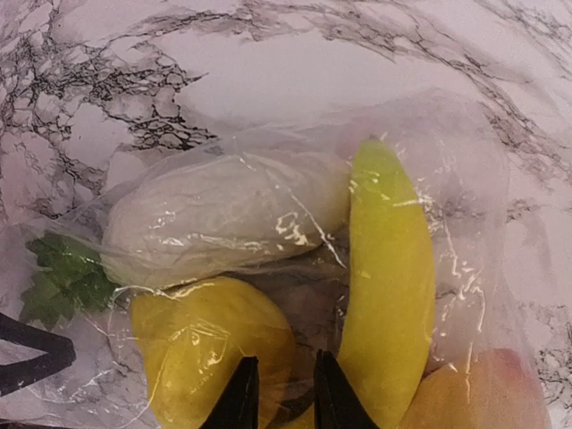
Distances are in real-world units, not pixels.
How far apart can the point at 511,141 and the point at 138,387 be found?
0.281 m

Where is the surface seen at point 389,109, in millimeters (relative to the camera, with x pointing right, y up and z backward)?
(64, 60, -165)

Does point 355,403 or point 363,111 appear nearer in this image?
point 355,403

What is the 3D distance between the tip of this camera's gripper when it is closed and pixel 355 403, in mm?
34

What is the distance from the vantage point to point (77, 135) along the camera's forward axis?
0.181 m

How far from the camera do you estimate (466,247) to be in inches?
5.92

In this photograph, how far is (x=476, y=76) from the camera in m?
0.164

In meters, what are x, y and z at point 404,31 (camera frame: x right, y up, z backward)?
(0.085, 0.122, -0.172)

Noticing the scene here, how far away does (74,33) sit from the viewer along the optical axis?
0.650 feet

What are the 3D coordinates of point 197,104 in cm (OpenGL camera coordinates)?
(-5.0, 6.6, -17.5)

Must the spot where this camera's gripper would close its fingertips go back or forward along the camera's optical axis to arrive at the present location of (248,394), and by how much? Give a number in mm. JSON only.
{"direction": "back", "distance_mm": 23}

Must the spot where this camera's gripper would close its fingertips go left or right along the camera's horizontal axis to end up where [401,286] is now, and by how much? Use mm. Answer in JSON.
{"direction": "right", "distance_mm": 41}

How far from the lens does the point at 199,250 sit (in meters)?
0.122

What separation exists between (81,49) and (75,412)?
28.0cm

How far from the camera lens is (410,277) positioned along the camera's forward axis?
10.3 centimetres

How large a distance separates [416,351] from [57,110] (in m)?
0.271

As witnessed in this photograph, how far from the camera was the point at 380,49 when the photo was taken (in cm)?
17.1

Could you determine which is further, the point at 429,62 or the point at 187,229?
the point at 429,62

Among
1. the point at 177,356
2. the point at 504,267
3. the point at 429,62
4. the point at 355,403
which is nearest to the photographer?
the point at 355,403

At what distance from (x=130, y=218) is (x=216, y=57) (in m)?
0.118

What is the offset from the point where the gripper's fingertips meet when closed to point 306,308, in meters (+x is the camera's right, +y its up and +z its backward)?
(0.012, 0.001, -0.059)

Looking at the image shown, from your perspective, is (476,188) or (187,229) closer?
(187,229)

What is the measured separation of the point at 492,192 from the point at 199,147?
6.90 inches

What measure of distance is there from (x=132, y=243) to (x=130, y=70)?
135mm

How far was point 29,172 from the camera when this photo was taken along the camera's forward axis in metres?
0.181

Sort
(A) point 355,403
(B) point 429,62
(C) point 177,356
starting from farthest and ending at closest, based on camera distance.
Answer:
(B) point 429,62 → (C) point 177,356 → (A) point 355,403

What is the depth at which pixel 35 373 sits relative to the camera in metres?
0.118
